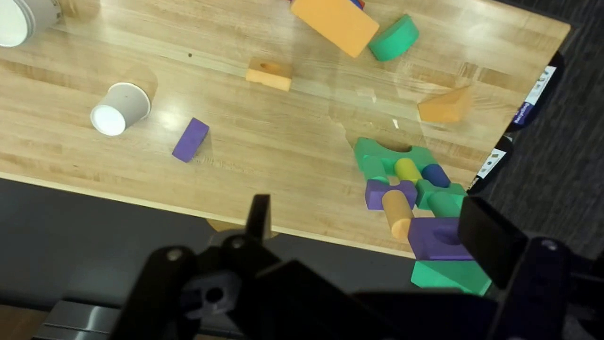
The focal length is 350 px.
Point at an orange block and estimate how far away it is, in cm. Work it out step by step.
Location: (445, 109)
Edges: (442, 95), (451, 121)
Size in pixels = √((451 - 442)² + (121 - 95)²) = 28 px
Actual size ≈ 5.4 cm
Depth = focal length · actual size / size in pixels = 350 · 5.4 / 28 = 67.5 cm
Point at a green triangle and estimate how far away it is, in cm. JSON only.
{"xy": [443, 274], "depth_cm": 39.2}
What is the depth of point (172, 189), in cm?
79.2
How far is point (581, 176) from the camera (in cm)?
196.2
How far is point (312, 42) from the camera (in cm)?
61.8
